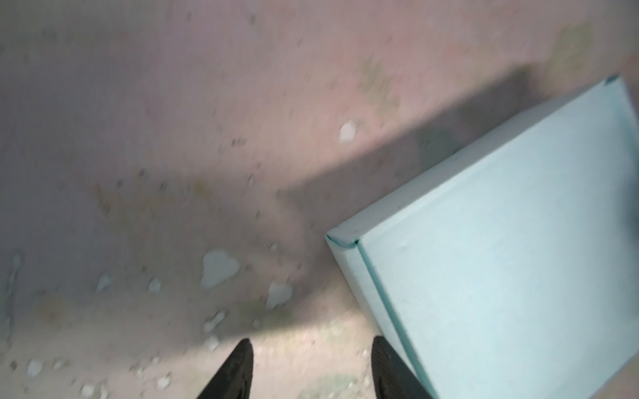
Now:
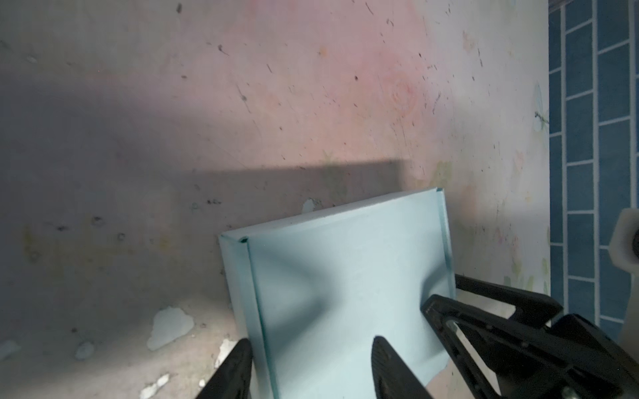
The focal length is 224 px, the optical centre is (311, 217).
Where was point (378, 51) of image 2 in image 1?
out of view
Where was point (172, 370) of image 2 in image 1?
[226, 308]
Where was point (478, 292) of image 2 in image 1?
moved
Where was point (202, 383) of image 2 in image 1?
[256, 323]
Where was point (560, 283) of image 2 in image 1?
out of view
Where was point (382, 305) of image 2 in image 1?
[457, 234]
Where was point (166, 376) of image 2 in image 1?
[222, 313]
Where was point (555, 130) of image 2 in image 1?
out of view
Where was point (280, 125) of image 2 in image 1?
[298, 40]
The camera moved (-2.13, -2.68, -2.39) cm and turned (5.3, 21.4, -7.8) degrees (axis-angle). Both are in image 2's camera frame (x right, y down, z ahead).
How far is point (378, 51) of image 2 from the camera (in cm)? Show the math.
Match in image 1: out of view, so can't triangulate
Estimated depth ≈ 19.4 cm
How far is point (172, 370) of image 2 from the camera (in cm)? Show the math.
Match in image 1: (226, 308)
Lens distortion: small, but non-square pixels can throw off triangulation
Estimated depth ≈ 11.5 cm
